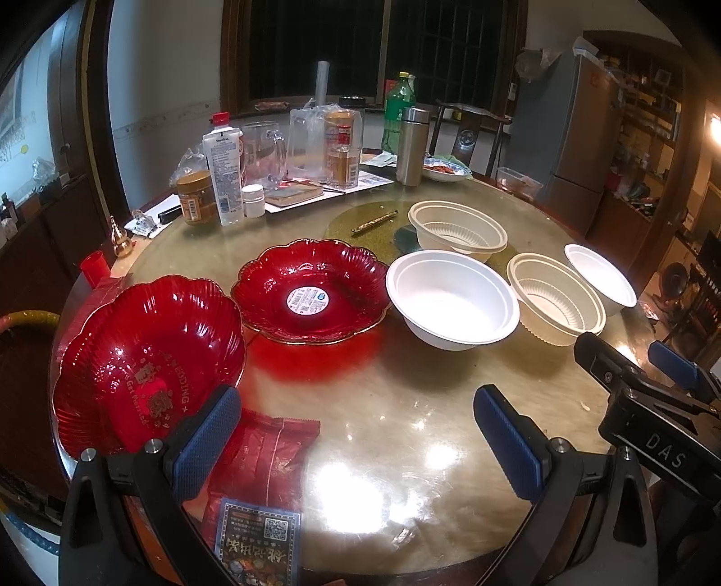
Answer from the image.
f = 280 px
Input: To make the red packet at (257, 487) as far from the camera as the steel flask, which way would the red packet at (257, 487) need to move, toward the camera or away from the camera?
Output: away from the camera
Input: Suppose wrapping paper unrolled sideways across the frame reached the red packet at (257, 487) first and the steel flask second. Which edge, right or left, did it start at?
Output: left
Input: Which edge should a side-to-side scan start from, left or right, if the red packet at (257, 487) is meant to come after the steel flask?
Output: right
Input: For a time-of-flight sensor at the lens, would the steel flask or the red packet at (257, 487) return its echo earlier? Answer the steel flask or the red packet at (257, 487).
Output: the red packet
